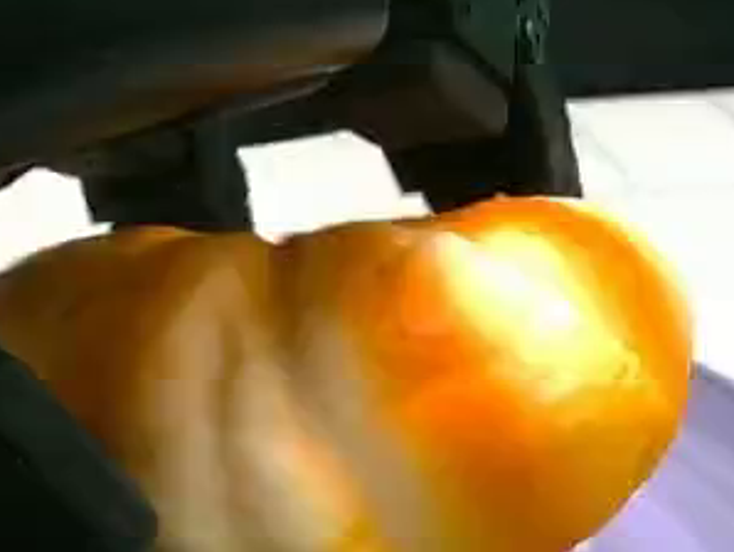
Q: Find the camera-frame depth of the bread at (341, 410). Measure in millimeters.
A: 101 mm
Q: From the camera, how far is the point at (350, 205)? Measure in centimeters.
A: 40.9 cm
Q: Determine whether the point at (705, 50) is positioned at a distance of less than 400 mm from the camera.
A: No
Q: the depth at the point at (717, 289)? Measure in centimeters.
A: 34.5 cm
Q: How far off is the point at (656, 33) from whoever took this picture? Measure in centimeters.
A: 51.8 cm
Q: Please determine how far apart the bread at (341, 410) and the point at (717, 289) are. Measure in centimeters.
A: 27.6 cm
